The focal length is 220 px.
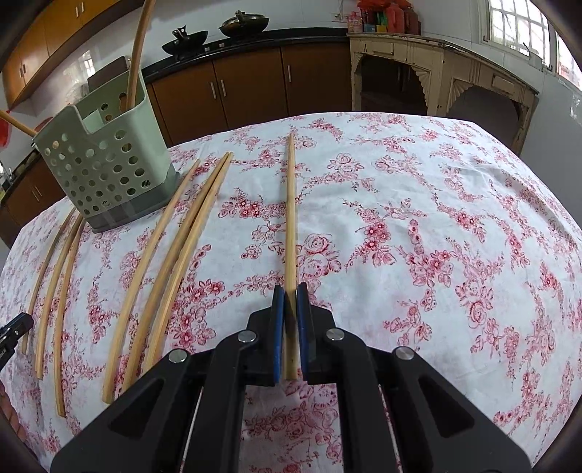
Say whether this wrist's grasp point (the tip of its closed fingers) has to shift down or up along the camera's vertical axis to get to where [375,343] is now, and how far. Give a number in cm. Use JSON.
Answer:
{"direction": "down", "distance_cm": 2.2}

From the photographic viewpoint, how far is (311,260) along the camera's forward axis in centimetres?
14.6

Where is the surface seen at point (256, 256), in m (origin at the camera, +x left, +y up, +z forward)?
(0.023, -0.014, 0.152)

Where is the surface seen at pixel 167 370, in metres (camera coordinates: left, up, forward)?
(0.039, -0.042, 0.054)

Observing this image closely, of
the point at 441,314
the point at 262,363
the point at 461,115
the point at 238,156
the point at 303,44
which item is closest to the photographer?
the point at 262,363

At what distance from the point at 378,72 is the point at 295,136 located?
1.286m

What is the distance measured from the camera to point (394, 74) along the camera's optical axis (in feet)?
3.479

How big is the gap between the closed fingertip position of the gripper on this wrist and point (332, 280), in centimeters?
2.7

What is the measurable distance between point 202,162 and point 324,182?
15.3 cm

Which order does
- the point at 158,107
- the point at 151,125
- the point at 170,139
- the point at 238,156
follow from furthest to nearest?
the point at 170,139
the point at 158,107
the point at 238,156
the point at 151,125

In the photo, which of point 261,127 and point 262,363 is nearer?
point 262,363

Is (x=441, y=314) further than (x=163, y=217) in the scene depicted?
No

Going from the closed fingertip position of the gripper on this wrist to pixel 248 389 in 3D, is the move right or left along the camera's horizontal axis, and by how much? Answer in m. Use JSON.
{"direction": "left", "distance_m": 0.023}

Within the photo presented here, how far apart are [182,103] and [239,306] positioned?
4.449 ft

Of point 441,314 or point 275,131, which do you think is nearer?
point 441,314

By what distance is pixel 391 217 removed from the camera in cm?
16.5

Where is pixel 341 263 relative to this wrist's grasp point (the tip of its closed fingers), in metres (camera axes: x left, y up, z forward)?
(-0.031, 0.019, 0.014)

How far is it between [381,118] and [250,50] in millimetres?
1074

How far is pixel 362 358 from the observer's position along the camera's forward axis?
6.1cm

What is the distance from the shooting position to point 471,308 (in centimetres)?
10.7

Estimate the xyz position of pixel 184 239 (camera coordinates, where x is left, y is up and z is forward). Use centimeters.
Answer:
(8.6, -0.2, 16.9)

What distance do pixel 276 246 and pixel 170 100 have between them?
52.91 inches

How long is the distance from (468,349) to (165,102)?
58.92 inches

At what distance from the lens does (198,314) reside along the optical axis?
12.7 centimetres

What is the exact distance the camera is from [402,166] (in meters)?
0.212

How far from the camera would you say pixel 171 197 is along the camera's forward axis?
0.682 ft

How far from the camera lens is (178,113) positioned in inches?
42.04
